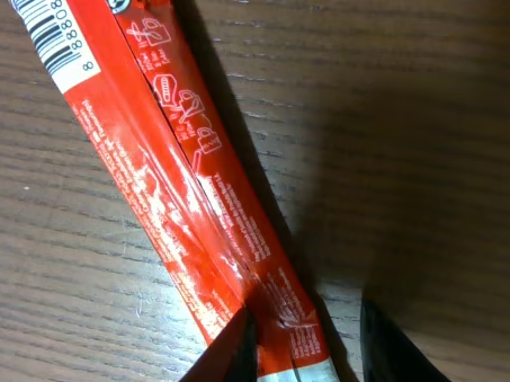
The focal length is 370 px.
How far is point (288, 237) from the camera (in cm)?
9.2
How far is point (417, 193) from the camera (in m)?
0.085
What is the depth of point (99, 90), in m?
0.078
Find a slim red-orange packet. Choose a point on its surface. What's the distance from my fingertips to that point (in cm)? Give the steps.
Where the fingertips would meet: pixel (298, 335), depth ≈ 9.5 cm
Slim red-orange packet: pixel (112, 46), depth ≈ 7.6 cm
Ahead = object depth - fingertip depth = 7.6 - 9.5 = -1.9 cm
Right of the fingertips ≈ -3.9 cm
Down from the fingertips ≈ -6.7 cm
Distance = √(ahead² + right² + down²) = √((-1.9)² + (-3.9)² + (-6.7)²) = 8.0 cm
